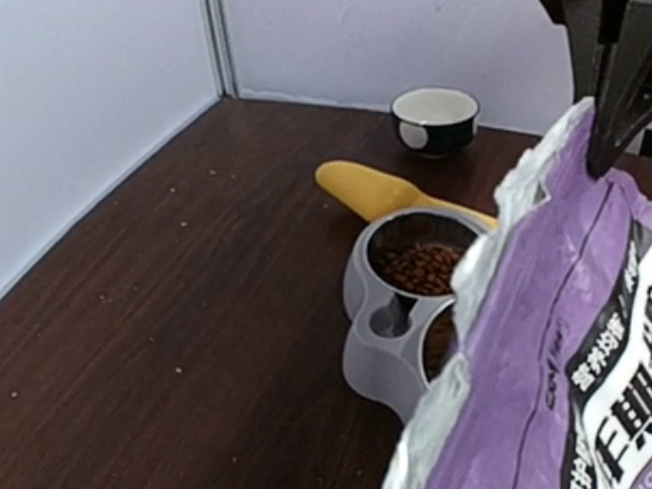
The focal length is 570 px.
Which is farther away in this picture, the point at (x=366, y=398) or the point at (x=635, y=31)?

the point at (x=366, y=398)

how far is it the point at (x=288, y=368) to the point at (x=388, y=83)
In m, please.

approx. 0.546 metres

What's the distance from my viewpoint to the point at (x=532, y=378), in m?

approx. 0.152 metres

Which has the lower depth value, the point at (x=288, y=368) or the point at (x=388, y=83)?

the point at (x=288, y=368)

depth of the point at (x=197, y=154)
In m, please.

approx. 0.812 metres

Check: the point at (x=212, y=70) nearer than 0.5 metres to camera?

no

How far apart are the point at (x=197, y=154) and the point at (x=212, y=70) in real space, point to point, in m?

approx. 0.234 metres

